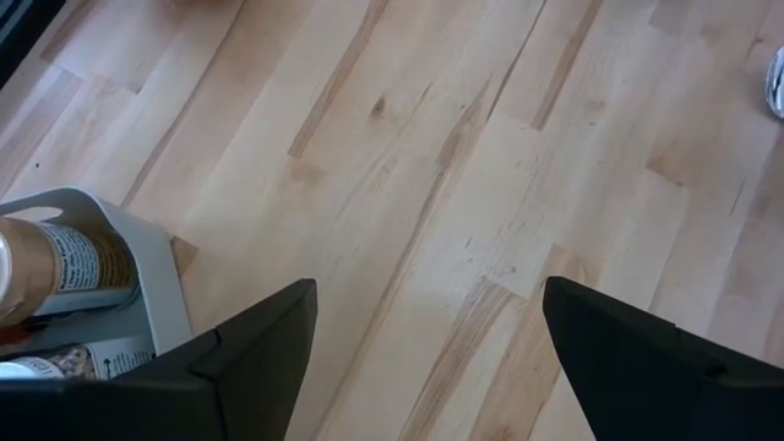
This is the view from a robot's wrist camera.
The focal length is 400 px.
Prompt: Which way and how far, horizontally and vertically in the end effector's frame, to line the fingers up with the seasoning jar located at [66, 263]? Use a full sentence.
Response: The gripper should go 192 millimetres to the left and 39 millimetres down.

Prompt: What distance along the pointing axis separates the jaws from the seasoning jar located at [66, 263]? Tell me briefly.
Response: 99 millimetres along the approach axis.

